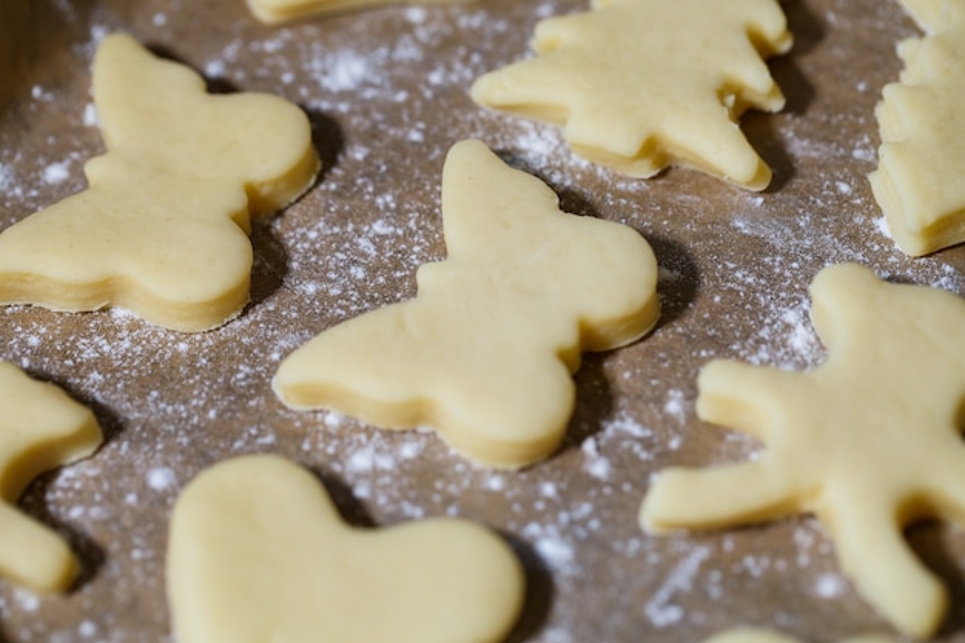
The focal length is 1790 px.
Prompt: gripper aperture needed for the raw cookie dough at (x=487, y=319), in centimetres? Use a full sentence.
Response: The width across the raw cookie dough at (x=487, y=319) works out to 5.8 centimeters.

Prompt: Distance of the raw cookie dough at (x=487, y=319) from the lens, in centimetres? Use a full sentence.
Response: The raw cookie dough at (x=487, y=319) sits 27.1 centimeters from the camera.

